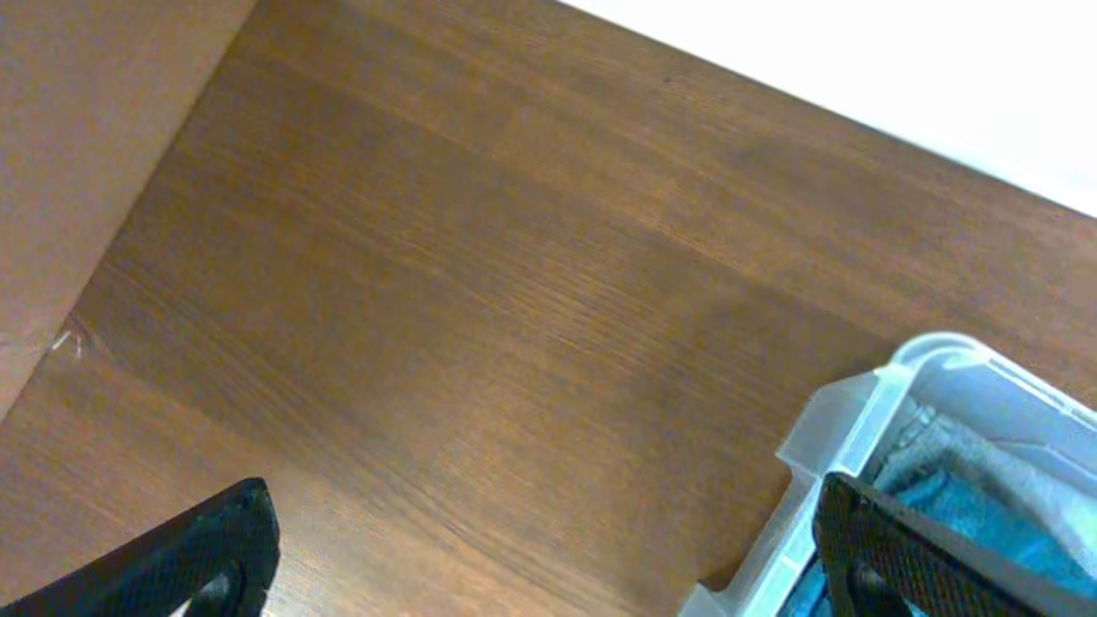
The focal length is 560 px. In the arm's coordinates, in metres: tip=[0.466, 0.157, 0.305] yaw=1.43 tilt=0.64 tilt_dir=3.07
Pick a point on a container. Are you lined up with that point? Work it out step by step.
Container: pixel (947, 371)
Spot straight below the gripper: (570, 435)
Error right in the image ~ 0.200 m
Error up in the image ~ 0.040 m
Image right, in the arm's axes = (cos(yaw), sin(yaw)) = (cos(1.43), sin(1.43)) = (0.140, 0.990)
Image up, in the arm's axes = (-sin(yaw), cos(yaw)) = (-0.990, 0.140)
Move = error right * image right + error up * image up = 0.200 * (0.140, 0.990) + 0.040 * (-0.990, 0.140) = (-0.012, 0.204) m
Target = tip + move = (0.466, 0.157) + (-0.012, 0.204) = (0.454, 0.361) m
Distance to move = sqrt((-0.012)**2 + 0.204**2) = 0.204 m
Lined up (within 0.02 m)? 0.204 >= 0.02, so no
